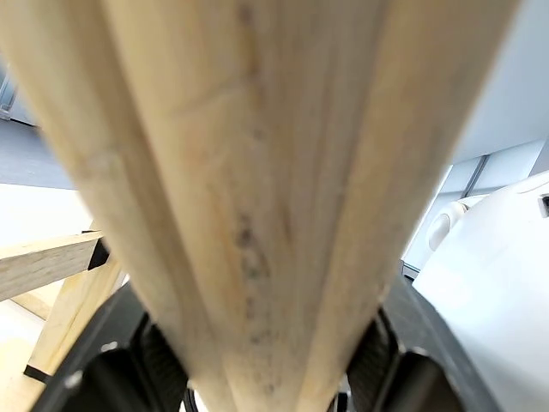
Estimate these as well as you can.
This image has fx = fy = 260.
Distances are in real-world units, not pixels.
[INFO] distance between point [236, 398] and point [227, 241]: 0.057 m
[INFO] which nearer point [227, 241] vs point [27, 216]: point [227, 241]
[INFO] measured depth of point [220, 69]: 0.033 m
